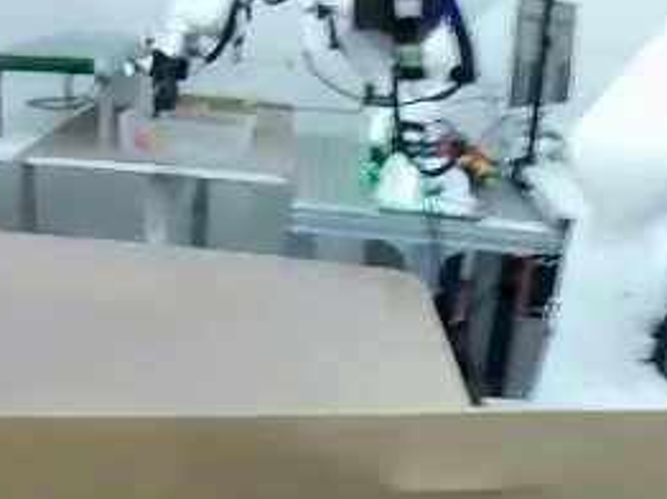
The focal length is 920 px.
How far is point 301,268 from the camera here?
1.03 m

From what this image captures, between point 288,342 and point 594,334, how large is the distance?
31.0cm

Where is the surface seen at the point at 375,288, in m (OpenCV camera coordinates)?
(0.046, 0.042, 0.993)

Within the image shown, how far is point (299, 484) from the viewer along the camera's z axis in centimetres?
11.4

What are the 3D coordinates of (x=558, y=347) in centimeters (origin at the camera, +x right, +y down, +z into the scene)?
(23.2, 9.6, 92.8)

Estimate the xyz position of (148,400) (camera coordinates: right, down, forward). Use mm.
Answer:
(-139, 113, 679)

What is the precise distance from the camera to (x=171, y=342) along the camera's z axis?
78.9cm

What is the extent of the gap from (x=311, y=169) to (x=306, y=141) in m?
0.30

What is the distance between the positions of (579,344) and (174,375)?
417 mm

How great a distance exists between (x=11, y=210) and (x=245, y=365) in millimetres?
1784

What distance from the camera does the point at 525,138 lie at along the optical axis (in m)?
2.68

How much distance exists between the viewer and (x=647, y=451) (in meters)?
0.12

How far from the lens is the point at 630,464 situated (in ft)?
0.40

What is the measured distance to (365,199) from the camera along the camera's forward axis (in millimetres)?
2069

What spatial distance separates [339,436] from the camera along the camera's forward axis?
0.11m

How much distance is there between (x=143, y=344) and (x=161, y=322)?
0.06 metres

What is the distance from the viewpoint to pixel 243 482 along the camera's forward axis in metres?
0.11

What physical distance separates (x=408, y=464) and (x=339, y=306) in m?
0.81
